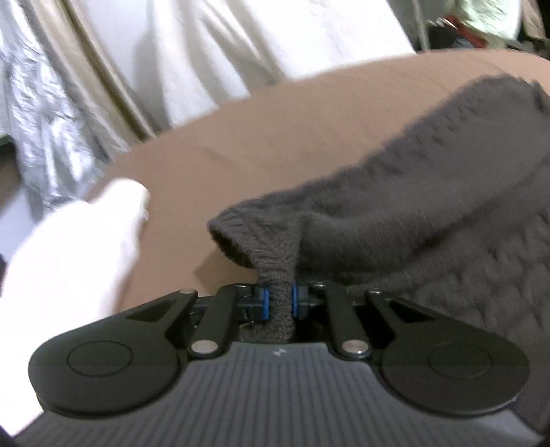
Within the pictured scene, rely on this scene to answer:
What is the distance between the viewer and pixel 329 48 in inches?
24.07

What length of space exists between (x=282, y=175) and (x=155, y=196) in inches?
8.60

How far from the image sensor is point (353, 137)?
0.985ft

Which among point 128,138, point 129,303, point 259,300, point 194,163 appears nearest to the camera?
point 259,300

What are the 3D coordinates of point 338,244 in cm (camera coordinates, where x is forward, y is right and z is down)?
(14.0, 3.3, 1.6)

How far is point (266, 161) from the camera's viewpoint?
326mm

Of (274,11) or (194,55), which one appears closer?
(274,11)

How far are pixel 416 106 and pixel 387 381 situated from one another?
0.364 metres

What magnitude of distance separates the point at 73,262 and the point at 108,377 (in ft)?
0.869

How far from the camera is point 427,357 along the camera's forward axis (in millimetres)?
52

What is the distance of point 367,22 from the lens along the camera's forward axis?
570 millimetres

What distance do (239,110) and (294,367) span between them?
52.1 cm

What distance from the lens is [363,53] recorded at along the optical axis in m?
0.621

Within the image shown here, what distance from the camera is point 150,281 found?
250 mm

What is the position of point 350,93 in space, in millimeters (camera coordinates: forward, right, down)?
(391, 121, -205)

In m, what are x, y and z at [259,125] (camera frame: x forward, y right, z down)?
(0.410, -0.034, -0.148)

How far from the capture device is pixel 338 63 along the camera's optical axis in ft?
2.080

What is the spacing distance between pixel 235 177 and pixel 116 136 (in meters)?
0.893

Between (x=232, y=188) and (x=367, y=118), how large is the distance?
20.4cm

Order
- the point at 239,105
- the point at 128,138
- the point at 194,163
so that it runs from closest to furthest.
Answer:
the point at 194,163 → the point at 239,105 → the point at 128,138

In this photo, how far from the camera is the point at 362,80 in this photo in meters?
0.418

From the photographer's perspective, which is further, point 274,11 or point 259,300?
point 274,11

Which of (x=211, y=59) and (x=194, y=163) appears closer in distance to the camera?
(x=194, y=163)
